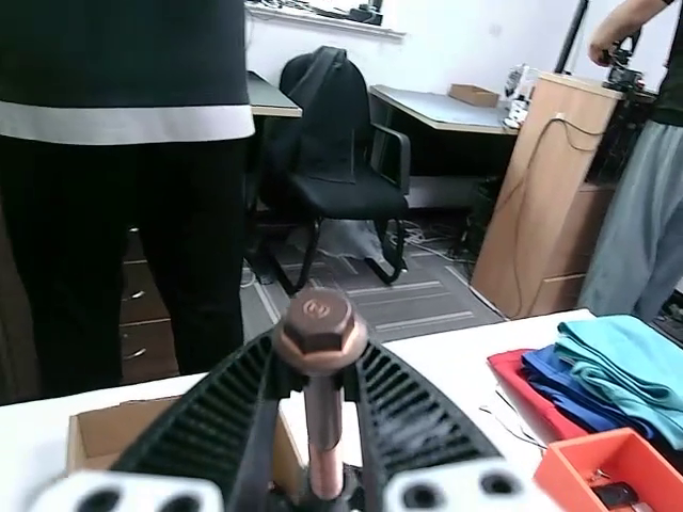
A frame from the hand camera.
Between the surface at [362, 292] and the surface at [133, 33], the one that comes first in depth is the surface at [133, 33].
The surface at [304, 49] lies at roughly 6 ft from the camera.
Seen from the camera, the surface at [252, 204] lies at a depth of 6 ft.
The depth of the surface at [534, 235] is 6 ft.
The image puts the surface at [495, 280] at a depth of 6 ft.
